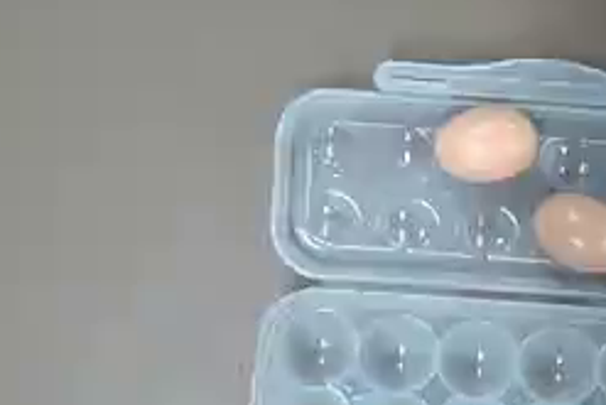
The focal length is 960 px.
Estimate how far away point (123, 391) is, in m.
0.596
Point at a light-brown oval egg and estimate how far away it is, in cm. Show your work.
Location: (585, 236)
Opposite edges: (581, 195), (581, 268)
Size in the image = 268 - 195 = 73 px
Actual size ≈ 4.2 cm
Distance from the camera = focal length * actual size / size in the image = 960 * 4.2 / 73 = 55.2 cm
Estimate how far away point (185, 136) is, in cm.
57.3
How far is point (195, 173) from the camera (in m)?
0.577
